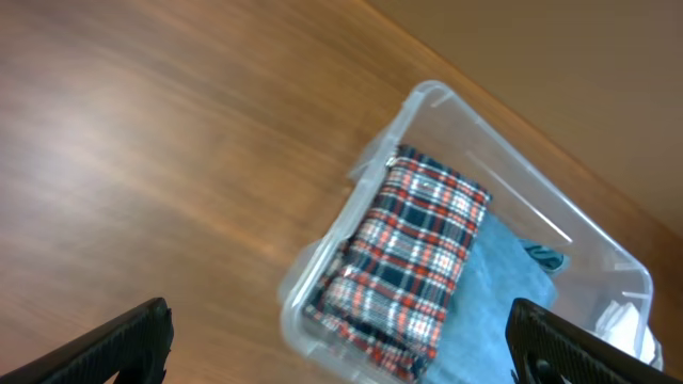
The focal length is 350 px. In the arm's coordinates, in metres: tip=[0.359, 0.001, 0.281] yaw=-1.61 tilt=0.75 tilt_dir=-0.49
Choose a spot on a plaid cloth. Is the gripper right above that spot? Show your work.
Plaid cloth: pixel (382, 297)
Spot straight below the gripper: (236, 276)
Error right in the picture ≈ 0.138 m
Error up in the picture ≈ -0.019 m
Picture right, in the arm's axes = (cos(yaw), sin(yaw)) = (cos(-1.61), sin(-1.61)) = (-0.039, -0.999)
Picture up, in the arm's axes = (-sin(yaw), cos(yaw)) = (0.999, -0.039)
Move = error right * picture right + error up * picture up = 0.138 * (-0.039, -0.999) + (-0.019) * (0.999, -0.039) = (-0.024, -0.137) m
Target = tip + move = (0.359, 0.001) + (-0.024, -0.137) = (0.335, -0.136) m
Distance to move = sqrt((-0.024)^2 + (-0.137)^2) = 0.139 m
Lined up (within 0.02 m)? 0.139 >= 0.02, so no
